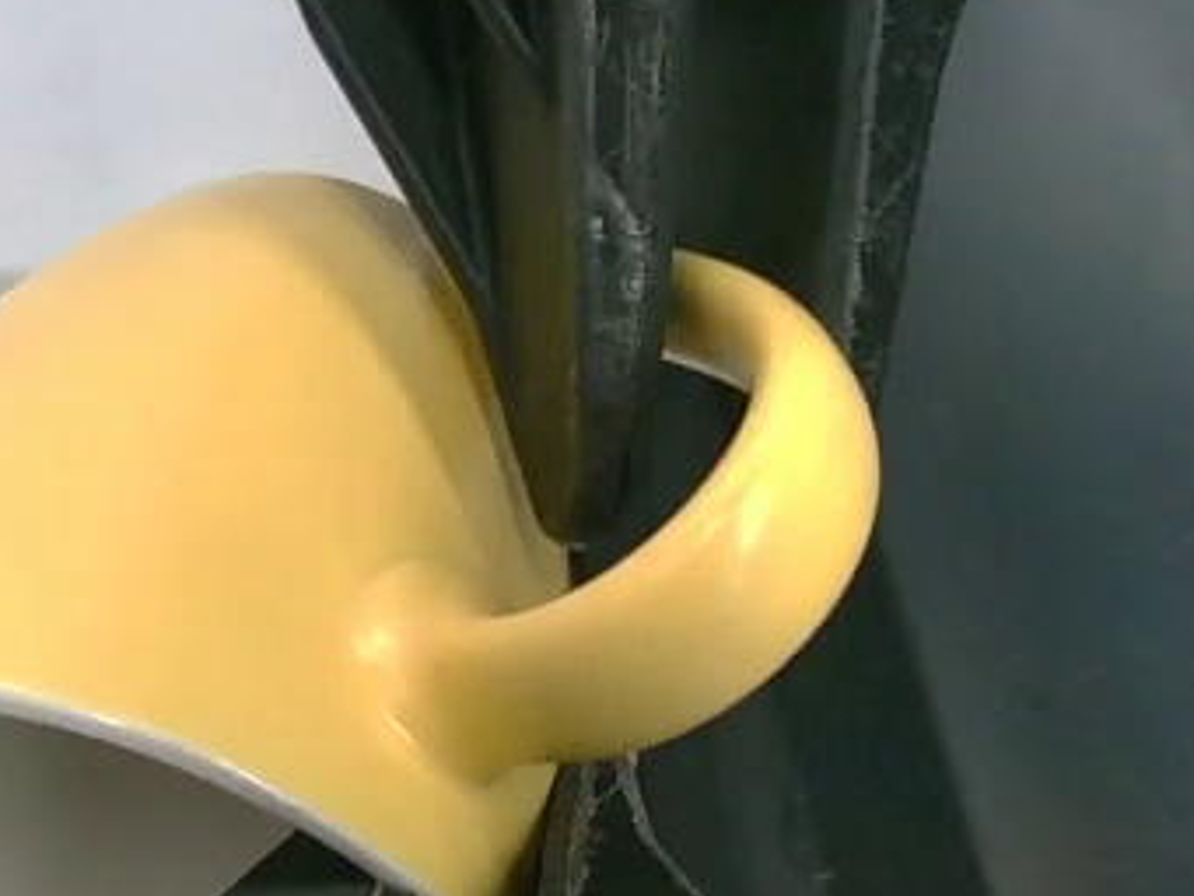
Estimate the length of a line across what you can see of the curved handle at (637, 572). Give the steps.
Real size ≈ 4.1 cm
Edges: (474, 768), (832, 341)
Apparent size = √((832 − 474)² + (768 − 341)²) = 557 px
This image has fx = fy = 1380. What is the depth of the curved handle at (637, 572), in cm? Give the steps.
Distance = focal length × real size ÷ apparent size = 1380 × 4.1 ÷ 557 = 10.2 cm
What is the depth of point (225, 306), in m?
0.125
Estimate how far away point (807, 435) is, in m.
0.095
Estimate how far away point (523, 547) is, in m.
0.129
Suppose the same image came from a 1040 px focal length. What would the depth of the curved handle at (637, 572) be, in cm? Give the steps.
Distance = focal length × real size ÷ apparent size = 1040 × 4.1 ÷ 557 = 7.7 cm
